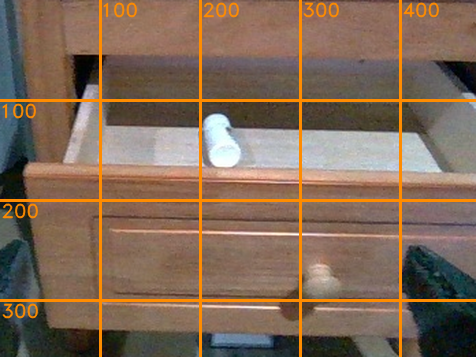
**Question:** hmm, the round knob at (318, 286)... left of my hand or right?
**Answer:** right

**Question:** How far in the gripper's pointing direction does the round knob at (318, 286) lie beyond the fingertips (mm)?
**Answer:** approximately 210 mm

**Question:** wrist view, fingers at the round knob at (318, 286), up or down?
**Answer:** down

